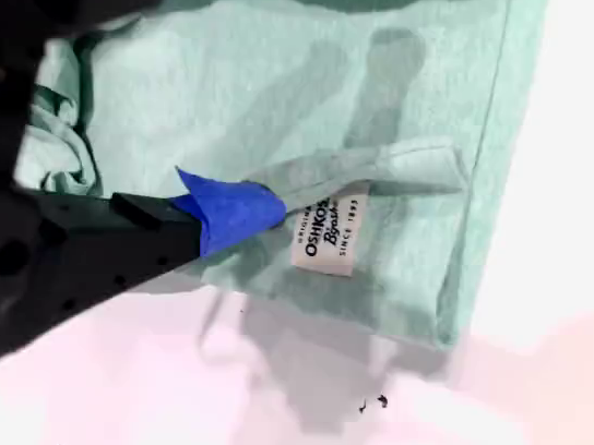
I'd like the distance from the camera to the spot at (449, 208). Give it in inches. Around 3.5 in.
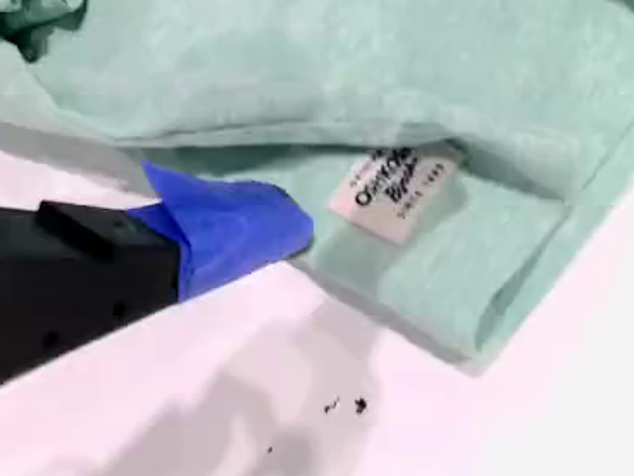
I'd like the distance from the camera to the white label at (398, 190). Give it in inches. Around 4.9 in.
